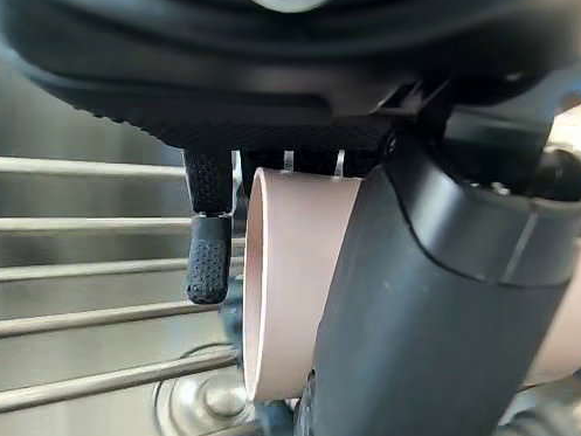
Give an estimate of the distance between point (402, 392) and point (417, 117). (in millimeters) Digits only.
50
distance point (498, 392) and point (120, 68)
(in millimeters) Digits only.
81
Could you estimate how far point (402, 392) is from the camera? (in millimeters) Digits only.
66
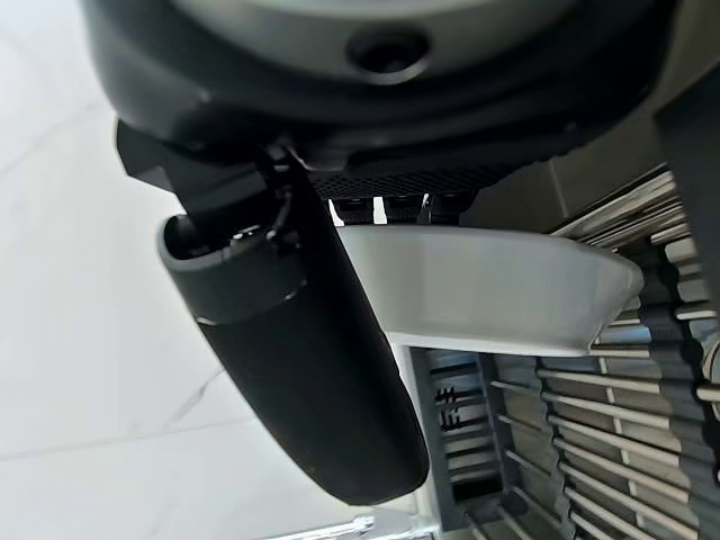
Give an estimate of the distance between point (107, 313) and point (246, 334). (in millimeters) Digits only.
540
distance point (318, 404) and point (72, 154)
(in millimeters) Digits only.
614
Could you estimate how far point (318, 404) is from the camera? (in millimeters) Digits only.
69
